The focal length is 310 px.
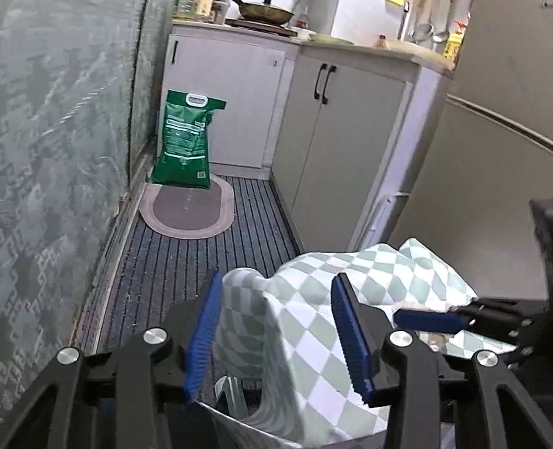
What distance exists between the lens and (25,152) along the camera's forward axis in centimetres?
28.0

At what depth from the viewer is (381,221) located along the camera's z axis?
2.252ft

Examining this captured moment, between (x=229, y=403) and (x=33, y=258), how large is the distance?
404 millimetres

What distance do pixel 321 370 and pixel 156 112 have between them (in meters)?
1.570

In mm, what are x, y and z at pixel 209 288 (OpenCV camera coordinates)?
(-25, 24, 109)

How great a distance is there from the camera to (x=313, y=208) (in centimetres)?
97.3

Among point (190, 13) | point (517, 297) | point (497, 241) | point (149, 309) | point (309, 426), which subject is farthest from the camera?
point (190, 13)

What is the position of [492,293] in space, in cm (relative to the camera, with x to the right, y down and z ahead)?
(34.6, 11.7, 39.1)

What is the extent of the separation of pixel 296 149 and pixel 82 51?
904mm

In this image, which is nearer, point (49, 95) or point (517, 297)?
point (49, 95)

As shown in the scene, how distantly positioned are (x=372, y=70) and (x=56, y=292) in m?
0.823

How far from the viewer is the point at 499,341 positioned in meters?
0.157

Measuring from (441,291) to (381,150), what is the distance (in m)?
0.364

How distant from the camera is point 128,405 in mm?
53

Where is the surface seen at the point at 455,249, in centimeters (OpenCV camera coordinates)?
(32.6, 5.0, 48.7)

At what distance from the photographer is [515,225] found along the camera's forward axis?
0.353 m

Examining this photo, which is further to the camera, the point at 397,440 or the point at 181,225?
the point at 181,225

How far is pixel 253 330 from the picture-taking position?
0.324 metres

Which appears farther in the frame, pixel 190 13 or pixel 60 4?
pixel 190 13

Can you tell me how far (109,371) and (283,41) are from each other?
54.85 inches

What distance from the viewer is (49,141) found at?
34.4 cm

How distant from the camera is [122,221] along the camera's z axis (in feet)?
2.813

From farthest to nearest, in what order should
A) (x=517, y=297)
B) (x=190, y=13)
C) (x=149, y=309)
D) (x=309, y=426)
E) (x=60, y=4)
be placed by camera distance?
(x=190, y=13) > (x=149, y=309) > (x=517, y=297) > (x=60, y=4) > (x=309, y=426)
